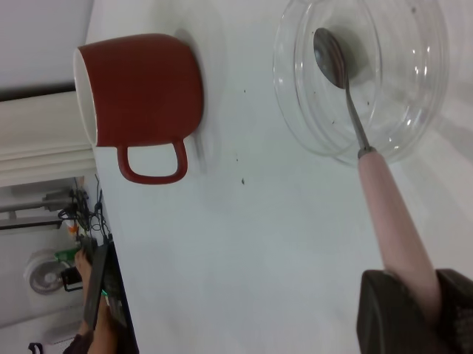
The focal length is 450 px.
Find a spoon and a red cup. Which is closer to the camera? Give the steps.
Spoon: pixel (404, 256), depth ~ 12.0 cm
Red cup: pixel (140, 94), depth ~ 34.0 cm
Comparison: 12.0 < 34.0
Closer: spoon
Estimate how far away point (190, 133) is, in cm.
38.4
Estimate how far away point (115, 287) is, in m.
1.394
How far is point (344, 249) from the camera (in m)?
0.239
